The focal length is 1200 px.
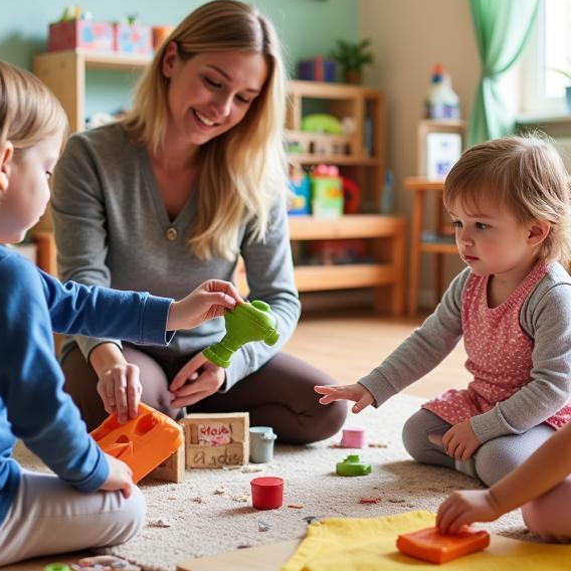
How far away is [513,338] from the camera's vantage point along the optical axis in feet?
6.48

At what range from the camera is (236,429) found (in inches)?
83.8

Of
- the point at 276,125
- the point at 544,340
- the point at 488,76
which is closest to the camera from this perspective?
the point at 544,340

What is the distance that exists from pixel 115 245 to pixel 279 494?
0.65 m

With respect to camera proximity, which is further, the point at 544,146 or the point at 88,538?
the point at 544,146

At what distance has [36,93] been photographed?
4.82 ft

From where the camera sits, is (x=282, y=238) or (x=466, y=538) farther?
(x=282, y=238)

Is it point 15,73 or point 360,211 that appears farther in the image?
point 360,211

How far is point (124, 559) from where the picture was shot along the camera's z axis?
1.55m

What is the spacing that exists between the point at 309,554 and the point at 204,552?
7.2 inches

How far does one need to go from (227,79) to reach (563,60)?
3115 millimetres

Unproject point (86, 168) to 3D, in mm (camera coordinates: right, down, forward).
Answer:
(-363, -215, 2221)

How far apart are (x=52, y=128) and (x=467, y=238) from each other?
0.74 meters

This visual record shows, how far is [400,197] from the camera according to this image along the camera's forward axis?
5406 millimetres

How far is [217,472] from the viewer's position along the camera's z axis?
207 cm

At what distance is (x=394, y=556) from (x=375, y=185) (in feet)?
13.4

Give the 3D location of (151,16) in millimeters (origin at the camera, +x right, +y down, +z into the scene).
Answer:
(-536, -1074, 4812)

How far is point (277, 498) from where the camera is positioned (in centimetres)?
181

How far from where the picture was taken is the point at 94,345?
6.46 feet

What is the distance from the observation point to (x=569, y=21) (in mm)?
4883

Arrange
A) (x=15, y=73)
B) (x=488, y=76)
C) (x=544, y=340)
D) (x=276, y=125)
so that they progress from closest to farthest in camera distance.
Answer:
(x=15, y=73)
(x=544, y=340)
(x=276, y=125)
(x=488, y=76)

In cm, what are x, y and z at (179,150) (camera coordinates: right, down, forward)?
(-20, -25, 226)

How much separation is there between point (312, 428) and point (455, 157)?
9.30 ft
